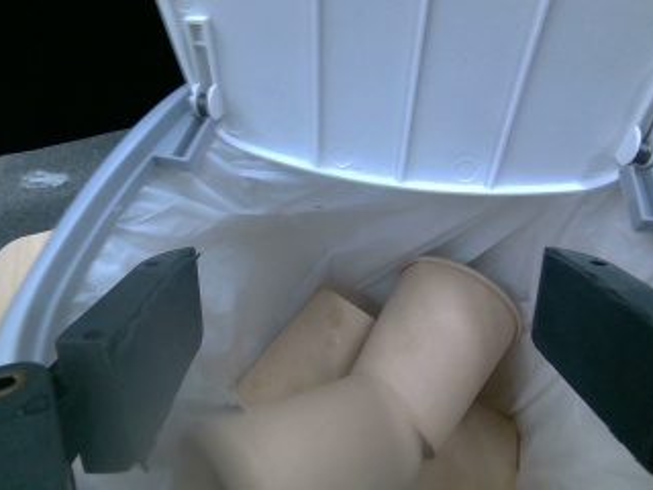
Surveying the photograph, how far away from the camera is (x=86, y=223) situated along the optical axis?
0.420ft

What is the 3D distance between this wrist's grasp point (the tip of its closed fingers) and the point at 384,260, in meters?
0.14

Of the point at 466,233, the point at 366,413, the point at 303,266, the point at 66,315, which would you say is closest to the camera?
the point at 66,315

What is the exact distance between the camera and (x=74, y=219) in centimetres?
12.6

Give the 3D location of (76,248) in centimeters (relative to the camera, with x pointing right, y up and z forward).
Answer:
(-7.0, -0.1, 12.4)

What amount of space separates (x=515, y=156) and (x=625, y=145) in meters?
0.03

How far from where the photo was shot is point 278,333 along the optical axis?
267 millimetres

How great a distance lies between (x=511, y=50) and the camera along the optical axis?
0.436 ft

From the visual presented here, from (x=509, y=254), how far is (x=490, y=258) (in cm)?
1.1

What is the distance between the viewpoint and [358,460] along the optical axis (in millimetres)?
181

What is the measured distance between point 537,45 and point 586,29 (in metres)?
0.01

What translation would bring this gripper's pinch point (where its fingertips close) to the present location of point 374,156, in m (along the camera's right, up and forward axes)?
(0.009, 0.039, 0.053)

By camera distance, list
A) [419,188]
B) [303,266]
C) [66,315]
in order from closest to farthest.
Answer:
[66,315]
[419,188]
[303,266]

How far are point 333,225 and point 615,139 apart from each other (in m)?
0.12

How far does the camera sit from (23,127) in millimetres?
1206

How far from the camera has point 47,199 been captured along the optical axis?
1394 mm

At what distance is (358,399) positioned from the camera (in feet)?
0.66

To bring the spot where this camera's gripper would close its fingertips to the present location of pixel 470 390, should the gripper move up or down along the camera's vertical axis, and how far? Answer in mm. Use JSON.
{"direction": "down", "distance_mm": 65}

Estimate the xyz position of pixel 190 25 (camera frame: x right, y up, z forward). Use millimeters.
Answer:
(-45, 73, 146)

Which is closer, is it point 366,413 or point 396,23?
point 396,23

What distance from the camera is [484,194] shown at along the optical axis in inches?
6.45

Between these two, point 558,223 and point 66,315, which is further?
point 558,223

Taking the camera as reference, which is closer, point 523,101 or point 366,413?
point 523,101

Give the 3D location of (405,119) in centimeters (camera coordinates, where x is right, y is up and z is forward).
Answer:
(2.7, 4.4, 15.4)

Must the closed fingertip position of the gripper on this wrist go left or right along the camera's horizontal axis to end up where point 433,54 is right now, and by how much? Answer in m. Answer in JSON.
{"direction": "right", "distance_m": 0.024}

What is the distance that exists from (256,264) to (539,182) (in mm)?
133
